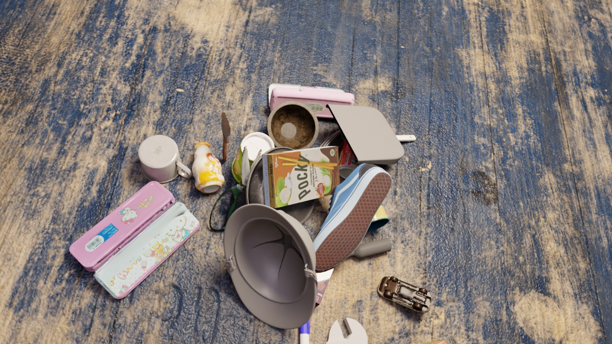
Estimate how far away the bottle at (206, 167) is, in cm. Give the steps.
Opposite edges: (200, 142), (212, 193)
True span: about 11.3 cm
Apparent span = sqrt((212 - 200)^2 + (193 - 142)^2) = 52 px
Focal length: about 440 px
Distance from the camera = focal length * true span / apparent span = 440 * 11.3 / 52 = 95.6 cm
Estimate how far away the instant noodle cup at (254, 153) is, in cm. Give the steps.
Opposite edges: (267, 134), (234, 178)
True span: about 11.9 cm
Apparent span = sqrt((267 - 234)^2 + (178 - 134)^2) = 55 px
Distance from the camera = focal length * true span / apparent span = 440 * 11.9 / 55 = 95.2 cm
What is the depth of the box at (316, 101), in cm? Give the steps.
Opposite edges: (268, 95), (354, 104)
True span: about 21.2 cm
Apparent span = sqrt((354 - 268)^2 + (104 - 95)^2) = 86 px
Distance from the camera = focal length * true span / apparent span = 440 * 21.2 / 86 = 108.5 cm
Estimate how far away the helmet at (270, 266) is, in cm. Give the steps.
Opposite edges: (270, 207), (270, 325)
True span: about 22.7 cm
Apparent span = 325 - 207 = 118 px
Distance from the camera = focal length * true span / apparent span = 440 * 22.7 / 118 = 84.6 cm
